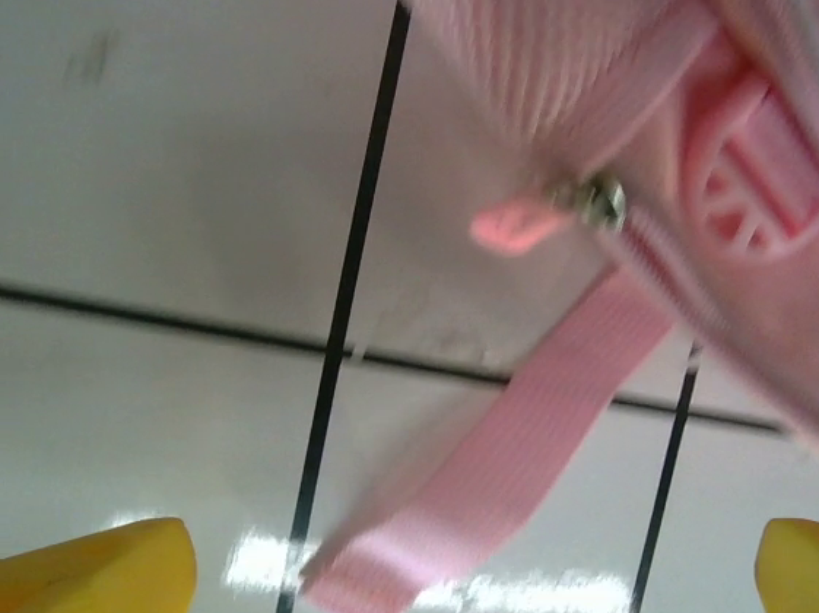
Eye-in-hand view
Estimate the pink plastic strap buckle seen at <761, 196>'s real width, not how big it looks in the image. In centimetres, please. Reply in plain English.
Around 2.8cm, I'd say.

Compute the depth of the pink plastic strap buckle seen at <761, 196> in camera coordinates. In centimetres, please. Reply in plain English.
That's 11.6cm.

